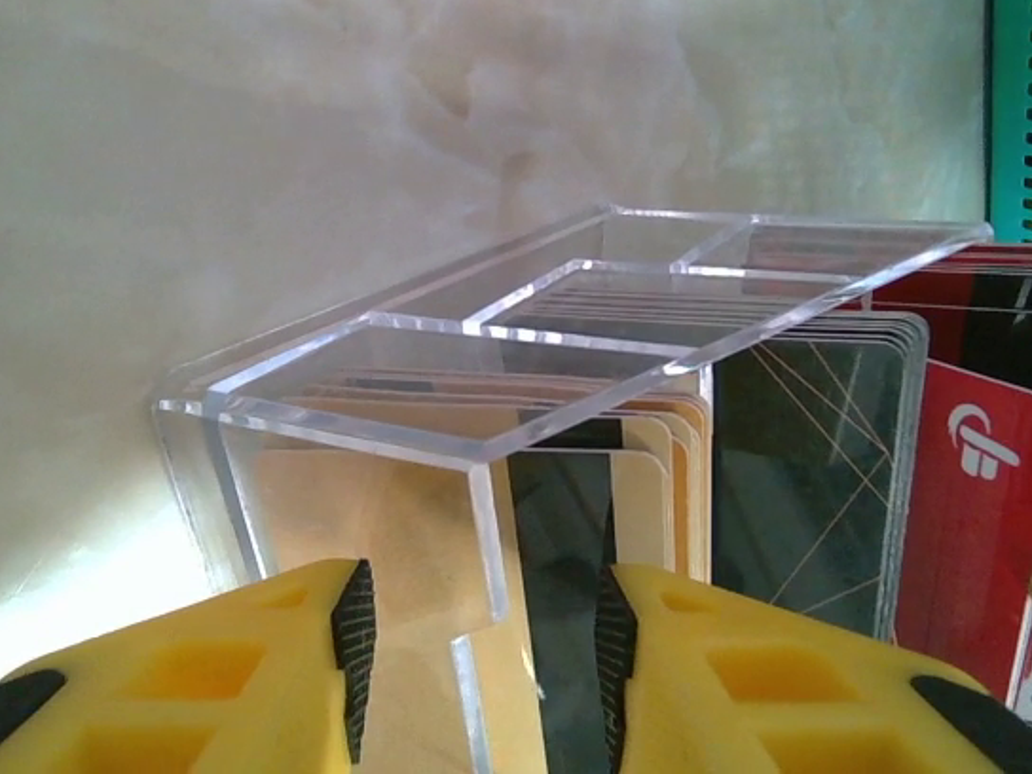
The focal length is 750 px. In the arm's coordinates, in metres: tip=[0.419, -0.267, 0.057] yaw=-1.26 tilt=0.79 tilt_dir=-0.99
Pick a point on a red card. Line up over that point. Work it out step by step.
Red card: pixel (989, 480)
Where the gripper would land: (466, 584)
Offset right in the picture ≈ 0.083 m
Offset up in the picture ≈ 0.001 m
Picture right, in the arm's axes = (cos(yaw), sin(yaw)) = (cos(-1.26), sin(-1.26)) = (0.306, -0.952)
Picture up, in the arm's axes = (-sin(yaw), cos(yaw)) = (0.952, 0.306)
Move = offset right · picture right + offset up · picture up = 0.083 · (0.306, -0.952) + 0.001 · (0.952, 0.306) = (0.026, -0.079) m
Goal = tip + move = (0.419, -0.267) + (0.026, -0.079) = (0.445, -0.346) m
Length of the move = √(0.026² + (-0.079)²) = 0.083 m
Lined up already (within 0.02 m)? 0.083 ≥ 0.02, so no
